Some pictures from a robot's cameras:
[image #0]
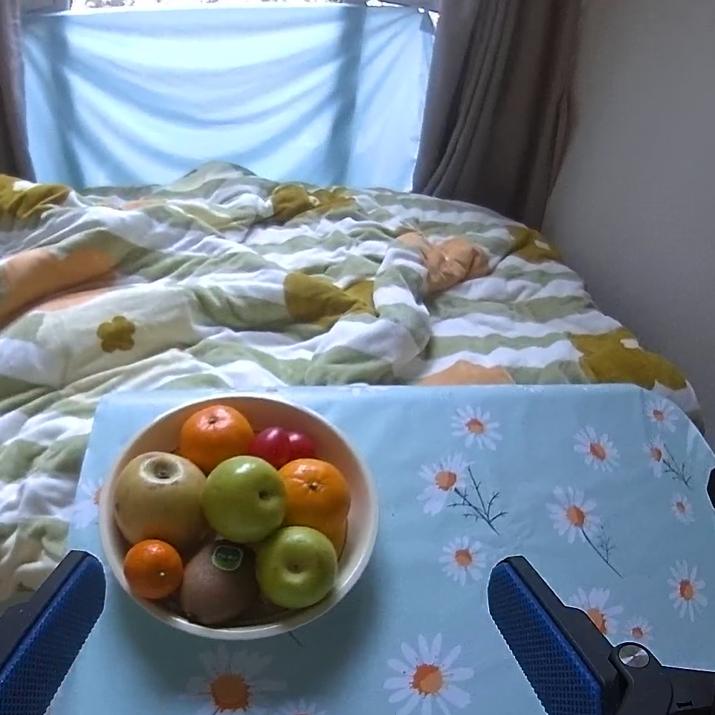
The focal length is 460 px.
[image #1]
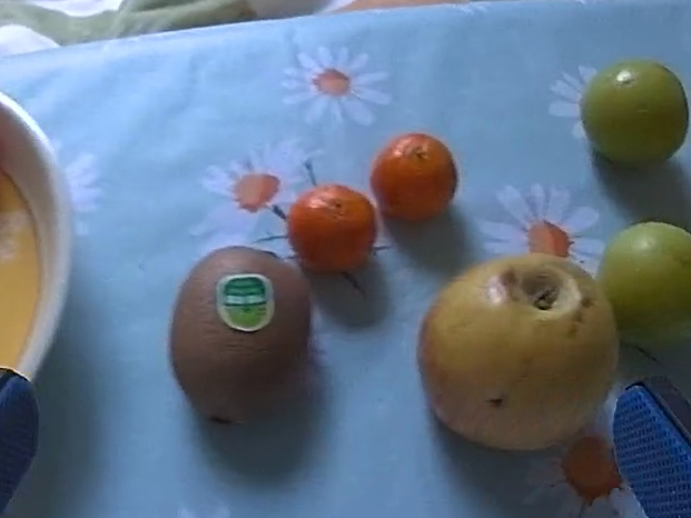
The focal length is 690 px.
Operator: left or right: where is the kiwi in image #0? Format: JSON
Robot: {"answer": "left"}
